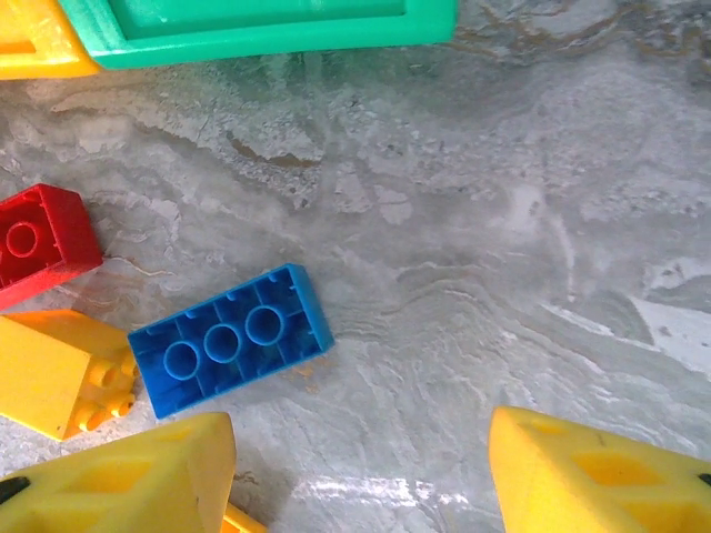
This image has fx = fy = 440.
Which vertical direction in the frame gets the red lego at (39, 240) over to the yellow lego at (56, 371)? down
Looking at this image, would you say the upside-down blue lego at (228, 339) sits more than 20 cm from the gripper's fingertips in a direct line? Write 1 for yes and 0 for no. 0
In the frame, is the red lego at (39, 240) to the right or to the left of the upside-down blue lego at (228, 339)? left
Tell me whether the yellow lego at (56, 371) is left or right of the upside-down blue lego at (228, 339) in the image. left
